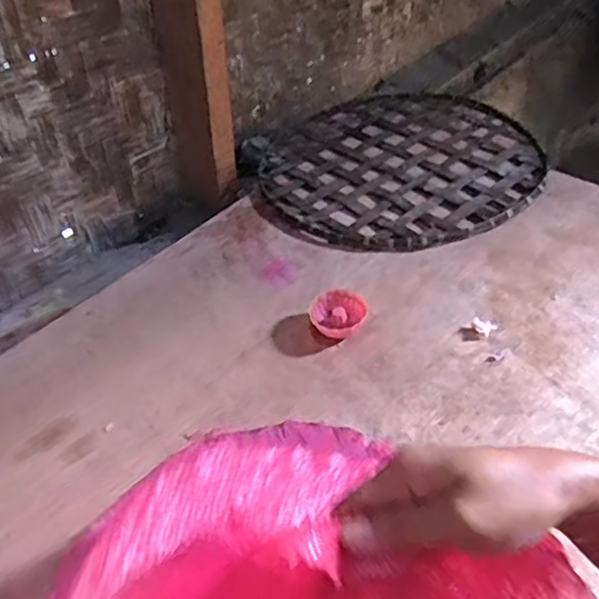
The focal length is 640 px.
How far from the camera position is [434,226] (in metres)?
0.799

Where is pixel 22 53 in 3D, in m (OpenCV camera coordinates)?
(-0.326, -0.289, 0.751)

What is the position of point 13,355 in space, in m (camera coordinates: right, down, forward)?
(-0.312, 0.061, 0.697)

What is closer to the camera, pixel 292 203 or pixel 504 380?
pixel 504 380

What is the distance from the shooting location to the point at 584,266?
2.424 ft

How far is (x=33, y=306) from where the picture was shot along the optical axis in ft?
2.899

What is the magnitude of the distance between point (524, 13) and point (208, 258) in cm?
113.1

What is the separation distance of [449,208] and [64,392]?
0.516 m

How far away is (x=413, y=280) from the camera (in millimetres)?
740

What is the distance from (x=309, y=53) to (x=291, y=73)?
5.2 centimetres

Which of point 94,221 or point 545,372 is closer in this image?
point 545,372

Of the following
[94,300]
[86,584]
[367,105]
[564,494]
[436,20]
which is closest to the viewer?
[564,494]

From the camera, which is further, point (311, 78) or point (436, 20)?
point (436, 20)

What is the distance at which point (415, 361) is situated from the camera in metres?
0.657

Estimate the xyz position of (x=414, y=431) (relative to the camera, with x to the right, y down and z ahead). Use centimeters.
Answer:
(10.9, 12.5, 60.0)

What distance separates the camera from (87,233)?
93.1cm

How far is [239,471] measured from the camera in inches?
19.40

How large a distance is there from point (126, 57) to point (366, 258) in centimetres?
41.8

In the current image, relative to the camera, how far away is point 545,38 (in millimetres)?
1486

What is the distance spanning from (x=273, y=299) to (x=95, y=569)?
38.9 centimetres

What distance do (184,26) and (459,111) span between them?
45.4 cm

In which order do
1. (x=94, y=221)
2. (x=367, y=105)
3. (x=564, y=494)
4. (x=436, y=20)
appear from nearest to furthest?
(x=564, y=494)
(x=94, y=221)
(x=367, y=105)
(x=436, y=20)

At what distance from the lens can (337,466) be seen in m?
0.542
